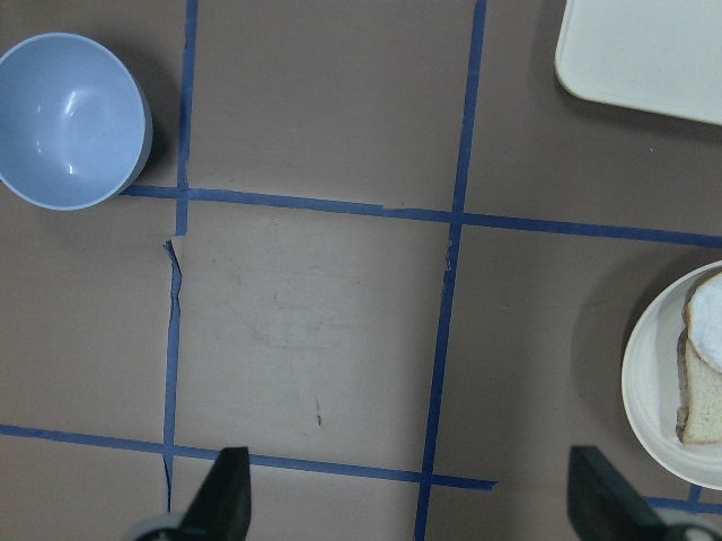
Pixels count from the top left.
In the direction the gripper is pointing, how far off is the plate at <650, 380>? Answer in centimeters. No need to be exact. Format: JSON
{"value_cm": 29}
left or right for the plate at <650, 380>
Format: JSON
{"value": "right"}
